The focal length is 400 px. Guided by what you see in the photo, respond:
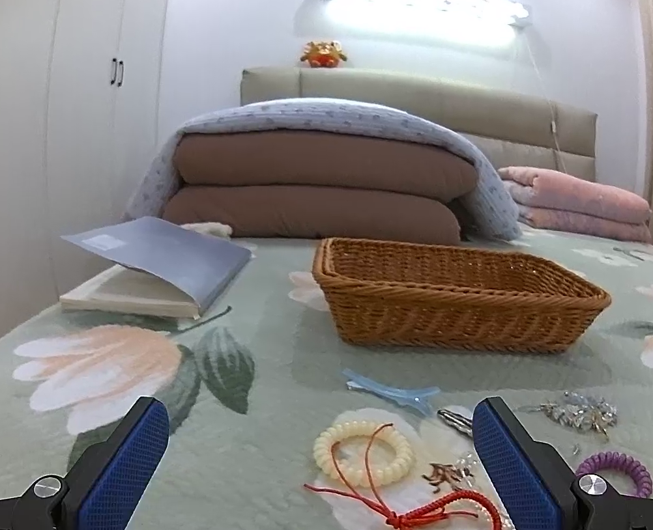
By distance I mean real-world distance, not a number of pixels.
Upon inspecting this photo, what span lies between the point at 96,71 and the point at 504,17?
205.5 cm

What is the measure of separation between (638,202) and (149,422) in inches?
69.83

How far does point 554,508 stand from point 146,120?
2202 mm

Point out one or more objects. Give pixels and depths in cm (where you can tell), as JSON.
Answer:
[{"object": "cream coil tie", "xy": [363, 452]}, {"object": "open book", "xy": [156, 267], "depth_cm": 40.9}, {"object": "red cord bracelet", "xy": [436, 517]}, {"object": "purple coil tie", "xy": [614, 472]}, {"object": "blue hair clip", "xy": [388, 394], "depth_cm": 26.9}, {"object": "silver crystal chain", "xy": [580, 413]}]

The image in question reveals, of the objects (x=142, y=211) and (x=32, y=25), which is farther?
(x=32, y=25)

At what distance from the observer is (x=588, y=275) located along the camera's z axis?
674 mm

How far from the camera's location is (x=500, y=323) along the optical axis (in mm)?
327

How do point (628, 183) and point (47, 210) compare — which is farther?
point (628, 183)

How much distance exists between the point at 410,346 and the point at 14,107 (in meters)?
1.312

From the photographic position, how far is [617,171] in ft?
6.452

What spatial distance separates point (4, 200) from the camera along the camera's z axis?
0.930 m

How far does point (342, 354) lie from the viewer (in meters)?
0.334

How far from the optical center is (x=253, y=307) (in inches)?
16.74

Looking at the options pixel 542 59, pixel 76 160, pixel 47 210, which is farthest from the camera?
pixel 542 59

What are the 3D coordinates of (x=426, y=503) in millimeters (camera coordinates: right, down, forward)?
(51, 120, 174)

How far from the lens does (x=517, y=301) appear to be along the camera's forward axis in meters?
0.303

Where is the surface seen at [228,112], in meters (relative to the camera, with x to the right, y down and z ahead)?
(-0.198, -0.313, 0.764)

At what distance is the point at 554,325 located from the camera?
12.71 inches
